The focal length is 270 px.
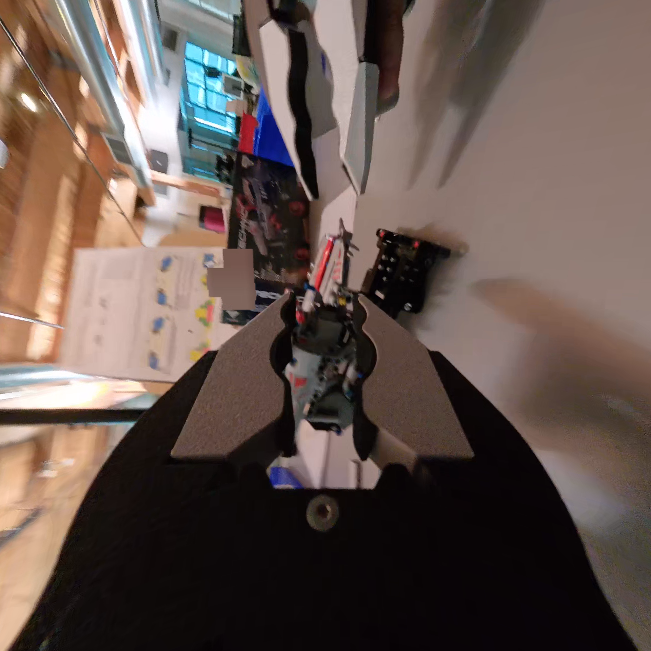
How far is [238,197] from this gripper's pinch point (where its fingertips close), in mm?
405

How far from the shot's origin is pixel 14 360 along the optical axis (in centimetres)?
335.3

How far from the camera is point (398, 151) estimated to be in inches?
9.63

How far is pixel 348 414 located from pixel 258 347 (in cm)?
16.5

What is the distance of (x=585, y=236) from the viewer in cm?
10.8

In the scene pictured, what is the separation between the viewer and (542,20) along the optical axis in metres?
0.133

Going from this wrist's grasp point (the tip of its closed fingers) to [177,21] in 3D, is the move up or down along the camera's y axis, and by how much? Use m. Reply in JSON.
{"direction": "up", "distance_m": 5.525}

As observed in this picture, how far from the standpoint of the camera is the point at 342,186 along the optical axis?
1.191 ft

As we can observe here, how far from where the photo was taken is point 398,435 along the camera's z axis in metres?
0.068

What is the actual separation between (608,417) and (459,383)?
0.063m

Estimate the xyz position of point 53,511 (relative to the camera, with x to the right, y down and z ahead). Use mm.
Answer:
(-4560, 3117, 4577)

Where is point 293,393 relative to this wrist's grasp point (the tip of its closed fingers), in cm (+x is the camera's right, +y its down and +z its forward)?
(-2.4, 6.6, 5.6)

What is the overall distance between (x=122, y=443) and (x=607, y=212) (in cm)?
17.4

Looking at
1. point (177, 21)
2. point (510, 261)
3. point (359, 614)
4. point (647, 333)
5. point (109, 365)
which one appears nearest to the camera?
point (359, 614)

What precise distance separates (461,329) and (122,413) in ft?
3.203

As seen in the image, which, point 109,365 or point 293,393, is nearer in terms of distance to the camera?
point 293,393

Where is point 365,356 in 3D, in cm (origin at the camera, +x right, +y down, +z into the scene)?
(1.5, 1.2, 10.3)

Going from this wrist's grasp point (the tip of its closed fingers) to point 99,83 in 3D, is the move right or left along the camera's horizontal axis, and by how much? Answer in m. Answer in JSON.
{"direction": "left", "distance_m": 3.003}

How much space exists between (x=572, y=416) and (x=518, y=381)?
23 mm

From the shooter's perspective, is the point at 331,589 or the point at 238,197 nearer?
the point at 331,589

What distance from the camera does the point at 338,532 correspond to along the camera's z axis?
0.048 m

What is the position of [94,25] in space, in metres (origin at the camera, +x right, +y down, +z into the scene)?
(-2.684, -3.485, 3.177)

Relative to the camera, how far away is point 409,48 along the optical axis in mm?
243

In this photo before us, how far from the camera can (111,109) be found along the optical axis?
3976 mm

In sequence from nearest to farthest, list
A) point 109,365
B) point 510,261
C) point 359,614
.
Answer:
point 359,614 → point 510,261 → point 109,365

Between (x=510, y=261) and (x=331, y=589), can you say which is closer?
(x=331, y=589)

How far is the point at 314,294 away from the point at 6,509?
6156 millimetres
